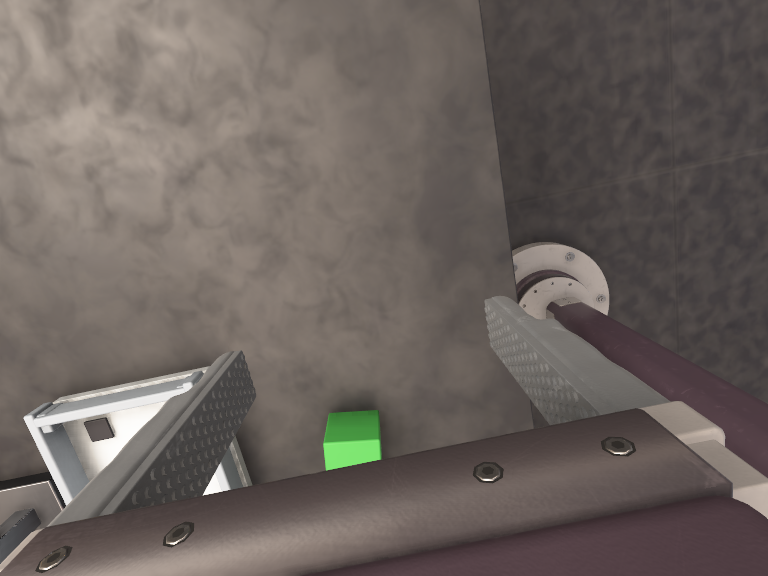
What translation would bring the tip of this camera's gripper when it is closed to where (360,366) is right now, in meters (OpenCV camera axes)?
(-0.015, 0.048, 0.204)

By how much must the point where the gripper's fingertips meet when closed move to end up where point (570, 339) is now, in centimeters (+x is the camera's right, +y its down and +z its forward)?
(6.5, -1.2, -6.0)

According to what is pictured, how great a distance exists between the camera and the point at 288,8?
31.1 centimetres

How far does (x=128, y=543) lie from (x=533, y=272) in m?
1.118

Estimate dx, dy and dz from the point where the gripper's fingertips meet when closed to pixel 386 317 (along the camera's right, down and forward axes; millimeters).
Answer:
(10, 0, 192)

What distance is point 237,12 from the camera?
311mm

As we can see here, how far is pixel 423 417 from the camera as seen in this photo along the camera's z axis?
0.403 meters

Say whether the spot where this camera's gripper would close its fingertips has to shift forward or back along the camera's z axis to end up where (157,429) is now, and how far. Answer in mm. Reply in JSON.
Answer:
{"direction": "back", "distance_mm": 61}

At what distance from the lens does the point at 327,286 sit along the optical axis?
36.7cm

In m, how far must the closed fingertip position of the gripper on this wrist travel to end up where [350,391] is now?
0.224

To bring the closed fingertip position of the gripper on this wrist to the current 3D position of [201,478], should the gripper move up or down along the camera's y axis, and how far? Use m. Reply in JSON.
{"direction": "down", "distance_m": 0.032}

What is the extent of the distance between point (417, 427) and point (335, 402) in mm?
87

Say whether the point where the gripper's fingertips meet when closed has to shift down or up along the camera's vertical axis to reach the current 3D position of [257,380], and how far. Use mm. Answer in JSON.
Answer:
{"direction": "down", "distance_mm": 61}

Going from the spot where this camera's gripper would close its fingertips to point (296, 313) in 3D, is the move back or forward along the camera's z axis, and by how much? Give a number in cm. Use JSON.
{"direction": "forward", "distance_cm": 18.8}

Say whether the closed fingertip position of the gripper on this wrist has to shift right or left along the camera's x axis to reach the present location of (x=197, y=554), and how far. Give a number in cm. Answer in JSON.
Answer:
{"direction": "left", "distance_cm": 2.0}

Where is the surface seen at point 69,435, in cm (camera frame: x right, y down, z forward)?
(-29.9, 14.0, 38.2)

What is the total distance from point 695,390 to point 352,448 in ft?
1.747

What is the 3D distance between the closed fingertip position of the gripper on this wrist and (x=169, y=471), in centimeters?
9.2

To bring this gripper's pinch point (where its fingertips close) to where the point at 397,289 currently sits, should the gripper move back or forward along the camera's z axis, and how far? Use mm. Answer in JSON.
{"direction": "forward", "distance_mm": 186}

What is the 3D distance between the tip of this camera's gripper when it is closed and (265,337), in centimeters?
22.0
